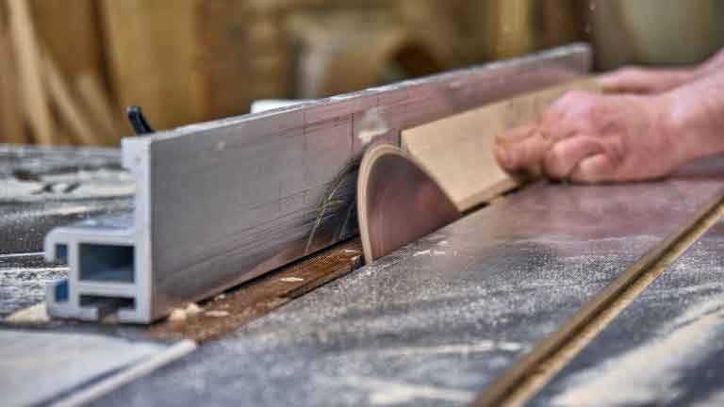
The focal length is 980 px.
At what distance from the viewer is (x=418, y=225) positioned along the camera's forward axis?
156 centimetres

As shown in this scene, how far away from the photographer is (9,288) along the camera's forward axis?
1291 millimetres

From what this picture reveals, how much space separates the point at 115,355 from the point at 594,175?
1.24 m

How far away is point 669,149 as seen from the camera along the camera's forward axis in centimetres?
202

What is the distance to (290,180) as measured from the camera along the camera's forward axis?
1.38 metres

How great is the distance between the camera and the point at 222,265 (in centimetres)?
125

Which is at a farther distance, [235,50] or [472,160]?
[235,50]

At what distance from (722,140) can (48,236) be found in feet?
4.80

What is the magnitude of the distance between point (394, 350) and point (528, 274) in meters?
0.35

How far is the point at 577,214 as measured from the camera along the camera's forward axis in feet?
5.65

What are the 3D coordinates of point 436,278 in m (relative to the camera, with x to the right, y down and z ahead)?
(0.10, 0.10, 1.29)

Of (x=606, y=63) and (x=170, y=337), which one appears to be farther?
(x=606, y=63)

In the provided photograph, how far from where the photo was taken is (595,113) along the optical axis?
1.99 m

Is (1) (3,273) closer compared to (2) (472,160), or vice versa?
(1) (3,273)

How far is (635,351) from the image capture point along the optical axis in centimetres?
102

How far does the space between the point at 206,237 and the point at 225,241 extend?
0.14 ft

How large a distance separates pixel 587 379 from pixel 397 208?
1.99ft

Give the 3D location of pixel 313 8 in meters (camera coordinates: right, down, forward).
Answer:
(-0.28, -1.14, 5.72)

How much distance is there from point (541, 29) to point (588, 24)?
18cm

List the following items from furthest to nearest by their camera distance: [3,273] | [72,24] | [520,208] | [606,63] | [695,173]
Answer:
[72,24] → [606,63] → [695,173] → [520,208] → [3,273]

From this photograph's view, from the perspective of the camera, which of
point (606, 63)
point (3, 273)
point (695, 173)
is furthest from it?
point (606, 63)

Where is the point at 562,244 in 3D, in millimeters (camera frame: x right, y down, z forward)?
(304, 62, 1485)

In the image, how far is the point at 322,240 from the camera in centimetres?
148
